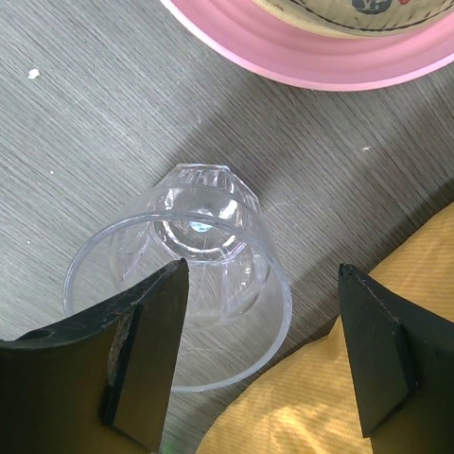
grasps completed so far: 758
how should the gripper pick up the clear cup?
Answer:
gently, by the sides, without squeezing hard
Relative to my gripper, is the plate at (343, 56) on the left or the right? Format: JSON
Answer:
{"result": "right"}
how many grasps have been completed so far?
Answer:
758 grasps
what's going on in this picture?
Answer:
two dark gripper fingers are over a clear cup on a grey, wood-grain surface, with yellow-orange fabric at the lower right and a pink round item at the top.
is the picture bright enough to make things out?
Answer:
yes, it's lit well enough
